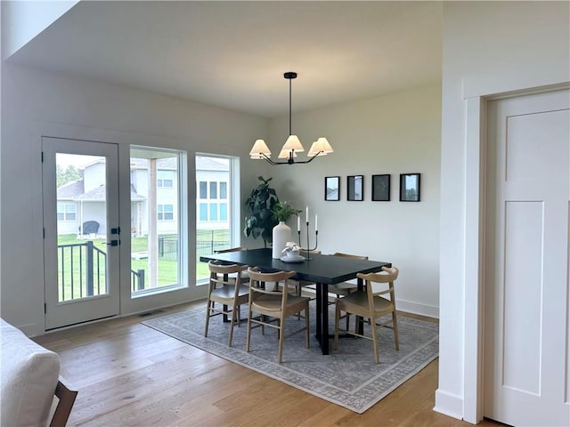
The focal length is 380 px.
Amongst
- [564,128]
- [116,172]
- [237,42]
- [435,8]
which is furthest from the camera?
[116,172]

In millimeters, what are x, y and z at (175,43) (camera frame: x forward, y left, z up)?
(3248, 943, 1462)

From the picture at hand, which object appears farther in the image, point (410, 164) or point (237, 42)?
point (410, 164)

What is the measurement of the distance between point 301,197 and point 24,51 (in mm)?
3853

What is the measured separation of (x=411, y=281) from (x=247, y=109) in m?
3.42

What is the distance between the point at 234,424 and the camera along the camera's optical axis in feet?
7.82

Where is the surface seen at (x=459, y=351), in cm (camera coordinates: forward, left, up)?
(247, -114, -90)

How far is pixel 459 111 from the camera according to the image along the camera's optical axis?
95.7 inches

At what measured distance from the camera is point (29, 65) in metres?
3.85

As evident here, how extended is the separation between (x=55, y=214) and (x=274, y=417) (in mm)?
3225

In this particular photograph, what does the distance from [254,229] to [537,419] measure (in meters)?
4.23

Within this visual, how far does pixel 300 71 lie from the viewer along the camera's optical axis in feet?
13.2

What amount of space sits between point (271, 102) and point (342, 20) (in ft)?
8.51

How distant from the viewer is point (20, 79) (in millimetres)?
3844

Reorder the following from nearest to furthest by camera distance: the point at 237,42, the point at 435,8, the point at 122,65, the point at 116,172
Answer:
the point at 435,8
the point at 237,42
the point at 122,65
the point at 116,172

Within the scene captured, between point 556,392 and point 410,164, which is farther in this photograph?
point 410,164

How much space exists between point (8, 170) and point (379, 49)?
3774 millimetres

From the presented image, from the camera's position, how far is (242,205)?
20.0 feet

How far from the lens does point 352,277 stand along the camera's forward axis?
3.34m

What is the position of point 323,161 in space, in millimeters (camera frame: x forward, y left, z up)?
(5652, -578, 777)

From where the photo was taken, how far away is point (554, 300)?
2184 millimetres

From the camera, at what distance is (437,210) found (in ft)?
14.9

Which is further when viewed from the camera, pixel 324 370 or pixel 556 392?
pixel 324 370
